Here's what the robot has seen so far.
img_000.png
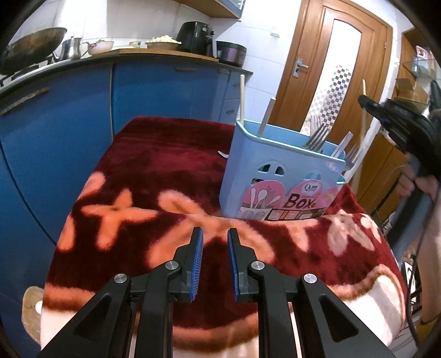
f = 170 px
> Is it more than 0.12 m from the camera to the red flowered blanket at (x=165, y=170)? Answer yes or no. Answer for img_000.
yes
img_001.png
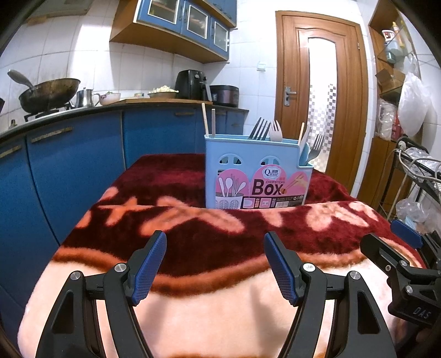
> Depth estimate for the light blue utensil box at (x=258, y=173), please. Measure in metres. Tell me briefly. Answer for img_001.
That's 0.25 m.
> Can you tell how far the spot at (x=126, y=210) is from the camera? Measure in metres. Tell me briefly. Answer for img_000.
0.19 m from the camera.
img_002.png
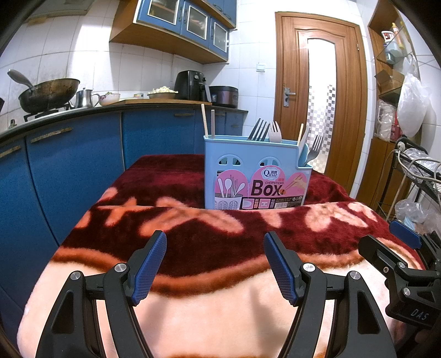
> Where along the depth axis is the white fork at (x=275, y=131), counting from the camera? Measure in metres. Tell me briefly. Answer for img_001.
It's roughly 0.29 m from the lens.
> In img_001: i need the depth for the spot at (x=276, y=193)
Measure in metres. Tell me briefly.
About 0.27 m from the camera.
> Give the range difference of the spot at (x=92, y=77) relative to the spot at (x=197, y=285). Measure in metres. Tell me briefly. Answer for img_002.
The gap is 0.52 m.
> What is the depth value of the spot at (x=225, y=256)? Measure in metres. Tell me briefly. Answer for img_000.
Around 0.17 m.
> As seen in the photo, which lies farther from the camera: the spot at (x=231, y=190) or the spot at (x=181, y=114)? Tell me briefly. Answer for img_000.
It would be the spot at (x=181, y=114).
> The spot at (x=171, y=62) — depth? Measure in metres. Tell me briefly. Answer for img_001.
Estimated at 1.14 m.
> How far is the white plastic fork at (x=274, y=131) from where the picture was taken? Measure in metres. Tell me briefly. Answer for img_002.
It's about 0.29 m away.
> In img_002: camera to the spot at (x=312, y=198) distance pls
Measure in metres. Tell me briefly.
It's roughly 0.34 m from the lens.
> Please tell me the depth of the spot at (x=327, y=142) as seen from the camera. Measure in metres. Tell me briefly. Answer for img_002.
1.23 m, roughly.
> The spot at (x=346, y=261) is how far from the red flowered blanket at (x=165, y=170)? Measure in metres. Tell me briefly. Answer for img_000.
I get 0.32 m.
